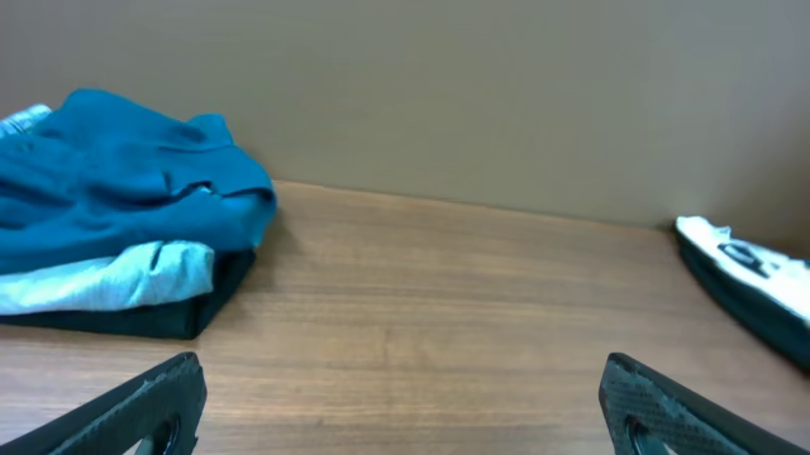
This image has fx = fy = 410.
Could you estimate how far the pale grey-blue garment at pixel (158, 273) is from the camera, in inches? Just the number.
12
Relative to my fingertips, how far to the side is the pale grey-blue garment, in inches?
7 to the left
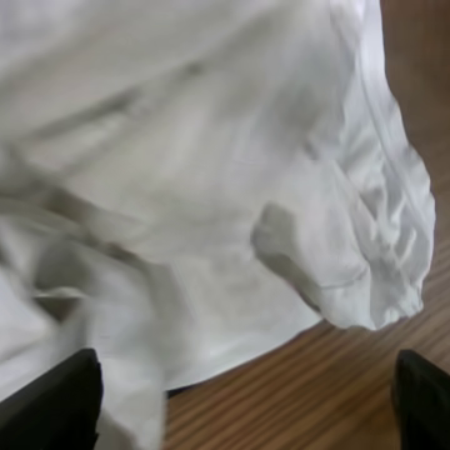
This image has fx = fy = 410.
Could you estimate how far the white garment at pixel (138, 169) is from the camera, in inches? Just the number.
7
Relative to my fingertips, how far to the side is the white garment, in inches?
2 to the left
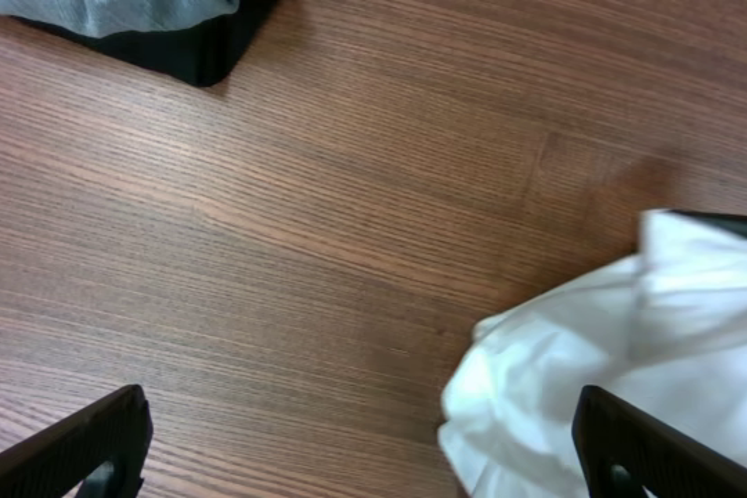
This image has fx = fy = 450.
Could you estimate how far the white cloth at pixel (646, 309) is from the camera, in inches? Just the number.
9
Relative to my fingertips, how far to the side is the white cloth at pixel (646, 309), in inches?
6 to the right
